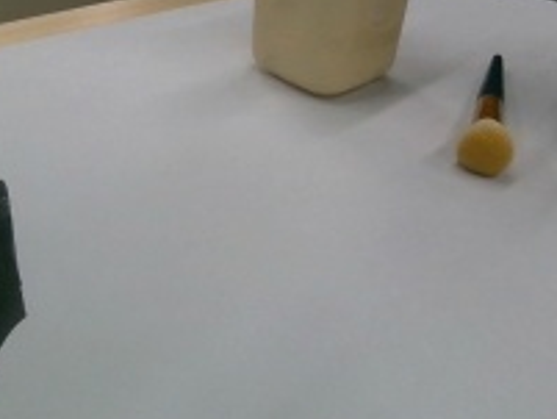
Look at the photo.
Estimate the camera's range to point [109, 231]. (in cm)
About 26.7 centimetres
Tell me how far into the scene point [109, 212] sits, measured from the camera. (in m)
About 0.278 metres
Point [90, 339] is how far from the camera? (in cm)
About 21.8 centimetres
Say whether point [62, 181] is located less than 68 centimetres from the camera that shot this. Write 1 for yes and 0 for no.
1
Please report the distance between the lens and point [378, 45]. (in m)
About 0.388 metres
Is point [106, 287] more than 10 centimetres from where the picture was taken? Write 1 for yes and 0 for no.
1
